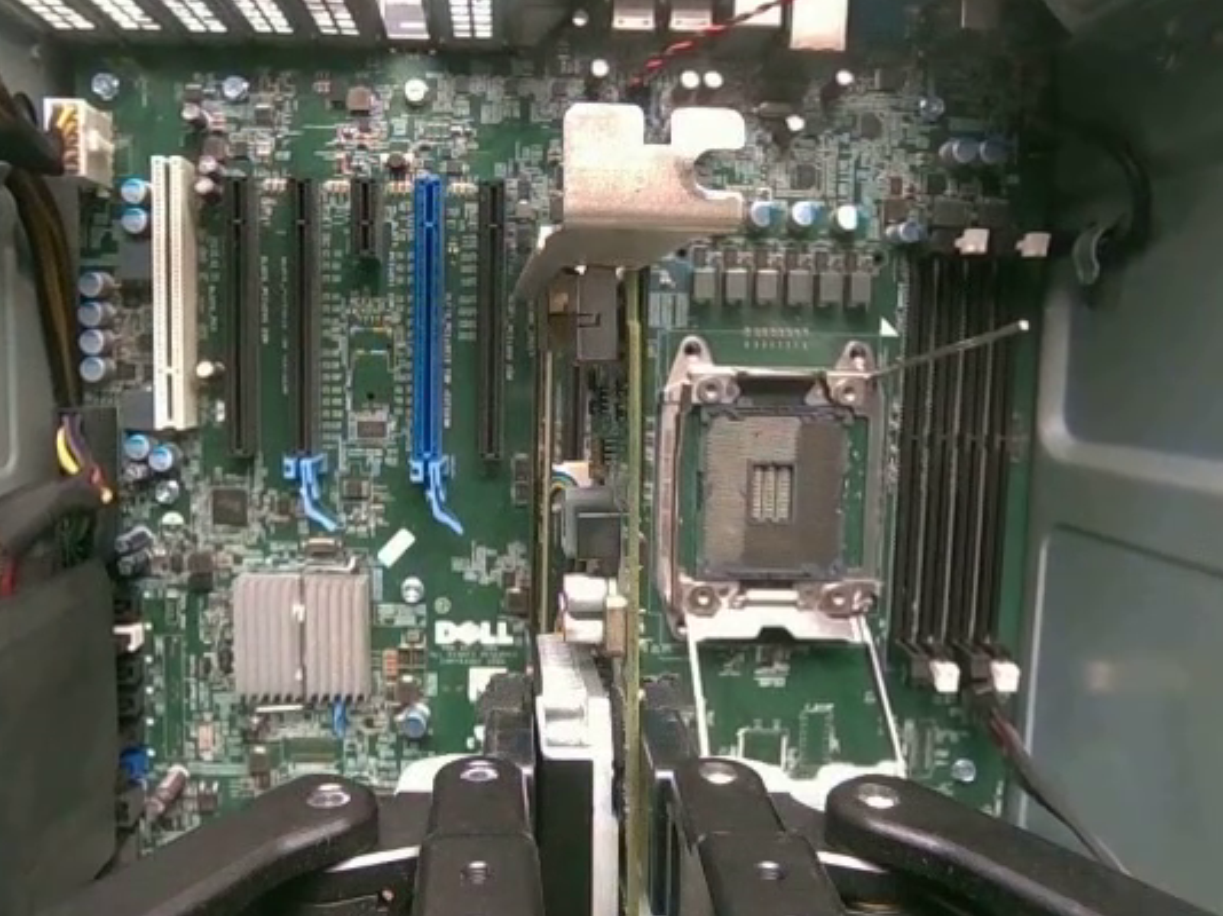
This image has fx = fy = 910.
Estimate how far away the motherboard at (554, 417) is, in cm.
30.7
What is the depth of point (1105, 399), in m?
0.280
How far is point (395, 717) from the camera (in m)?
0.308
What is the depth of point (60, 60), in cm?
28.6
